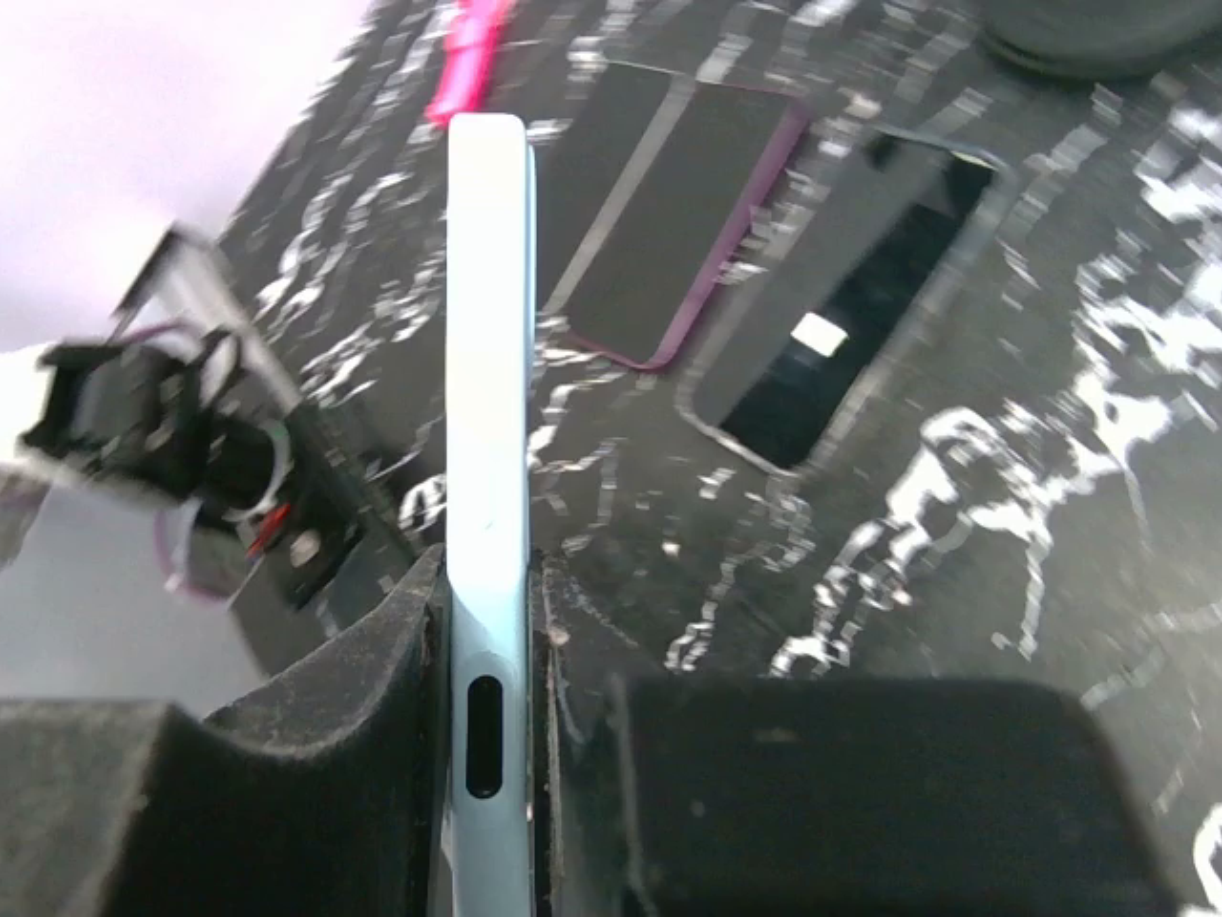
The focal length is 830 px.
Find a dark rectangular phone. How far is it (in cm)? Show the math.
Position in the image: (632, 300)
Opposite edges: (599, 350), (752, 90)
Size in the image = √((752 − 599)² + (350 − 90)²) = 302 px
True size ≈ 14.6 cm
Distance = focal length × true size / size in the image = 830 × 14.6 / 302 = 40.1 cm
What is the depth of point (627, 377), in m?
0.406
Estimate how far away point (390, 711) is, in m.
0.076
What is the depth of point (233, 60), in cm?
67.6
